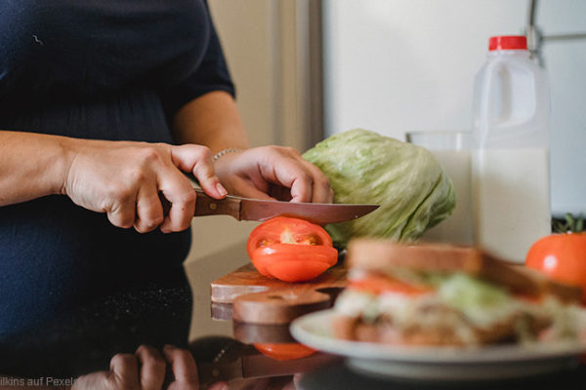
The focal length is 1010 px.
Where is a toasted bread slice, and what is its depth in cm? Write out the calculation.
Position in the image: (455, 262)
Endpoints: (348, 247), (580, 290)
Apparent size = sqrt((580 - 348)^2 + (290 - 247)^2) = 236 px
Real size ≈ 13.5 cm
Depth = focal length * real size / apparent size = 1010 * 13.5 / 236 = 57.8 cm
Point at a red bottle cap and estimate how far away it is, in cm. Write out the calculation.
Position in the image: (508, 42)
Endpoints: (488, 43), (526, 42)
Apparent size = sqrt((526 - 488)^2 + (43 - 42)^2) = 38 px
Real size ≈ 3.9 cm
Depth = focal length * real size / apparent size = 1010 * 3.9 / 38 = 103.7 cm
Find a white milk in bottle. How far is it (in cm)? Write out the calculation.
Position in the image: (510, 151)
Endpoints: (510, 36), (510, 258)
Apparent size = 258 - 36 = 222 px
Real size ≈ 22.8 cm
Depth = focal length * real size / apparent size = 1010 * 22.8 / 222 = 103.7 cm
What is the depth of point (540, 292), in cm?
59.2
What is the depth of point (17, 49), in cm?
91.0
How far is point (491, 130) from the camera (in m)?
1.049
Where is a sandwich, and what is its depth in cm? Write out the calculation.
Position in the image: (448, 297)
Endpoints: (345, 290), (581, 311)
Apparent size = sqrt((581 - 345)^2 + (311 - 290)^2) = 237 px
Real size ≈ 13.7 cm
Depth = focal length * real size / apparent size = 1010 * 13.7 / 237 = 58.4 cm
